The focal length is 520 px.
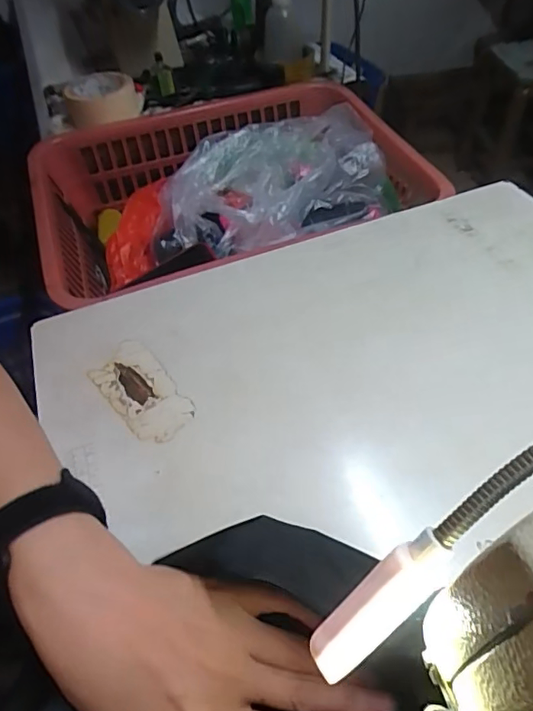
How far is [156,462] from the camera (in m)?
0.38

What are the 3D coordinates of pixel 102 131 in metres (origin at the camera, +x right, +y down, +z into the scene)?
(-0.238, -0.324, 0.750)

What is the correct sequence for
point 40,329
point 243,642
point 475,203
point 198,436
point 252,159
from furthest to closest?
1. point 252,159
2. point 475,203
3. point 40,329
4. point 198,436
5. point 243,642

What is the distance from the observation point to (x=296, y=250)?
54.0 cm

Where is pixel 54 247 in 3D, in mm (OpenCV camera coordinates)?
(-245, -125, 597)

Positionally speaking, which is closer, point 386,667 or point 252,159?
point 386,667

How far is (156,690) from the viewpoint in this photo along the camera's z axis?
0.23m

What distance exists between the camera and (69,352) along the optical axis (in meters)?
0.47

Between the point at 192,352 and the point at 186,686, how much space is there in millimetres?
269

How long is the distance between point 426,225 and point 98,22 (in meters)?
0.71

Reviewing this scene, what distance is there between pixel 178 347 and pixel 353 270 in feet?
0.61

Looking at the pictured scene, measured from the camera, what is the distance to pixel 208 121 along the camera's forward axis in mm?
779

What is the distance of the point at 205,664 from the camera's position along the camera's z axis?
23.9 centimetres

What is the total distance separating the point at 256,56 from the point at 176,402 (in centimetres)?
72.4

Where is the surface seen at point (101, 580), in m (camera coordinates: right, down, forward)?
(-0.077, 0.104, 0.240)

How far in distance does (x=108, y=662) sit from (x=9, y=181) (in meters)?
1.25

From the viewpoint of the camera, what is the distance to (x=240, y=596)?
0.857 ft

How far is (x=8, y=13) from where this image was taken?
1469 mm

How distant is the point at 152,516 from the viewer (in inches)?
13.79

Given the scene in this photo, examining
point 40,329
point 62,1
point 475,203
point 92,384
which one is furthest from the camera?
point 62,1

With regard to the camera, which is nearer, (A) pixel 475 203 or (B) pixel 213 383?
(B) pixel 213 383

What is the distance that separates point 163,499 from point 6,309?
1.906 feet
